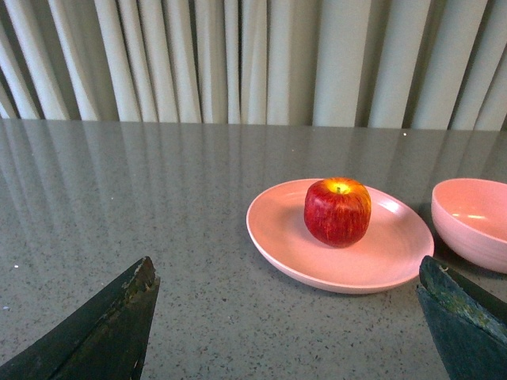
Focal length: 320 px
Operator: Is it false that the plate located at [383, 261] sits right of the photo's centre?
Robot: no
Operator: Sweeping your eyes across from the left edge, would the apple be seen after or before the midpoint?
Robot: after
Operator: In the camera's view, would moving the gripper a little to the right bring it sideways nearer to the apple?
Robot: yes
Operator: From which side should air be blown at the bowl located at [469, 206] to move it toward the photo's middle, left or right?
Robot: right
